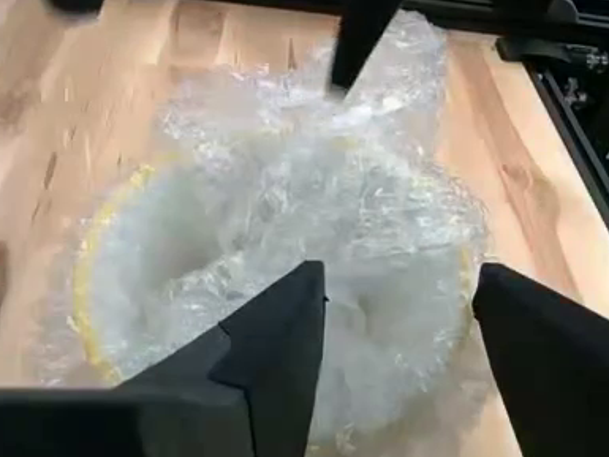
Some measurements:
<question>how much left or right till im lined up with the bubble wrap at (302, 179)
(A) left: 0.025 m
(B) right: 0.025 m</question>
<answer>A</answer>
<question>how far do I still have to push forward to be even with the bubble wrap
(A) 0.024 m
(B) 0.039 m</question>
<answer>A</answer>
<question>Up or down from the gripper's aim in the wrist cam: how far to the bubble wrap? (Unit: meters)</question>
<answer>Up: 0.018 m</answer>
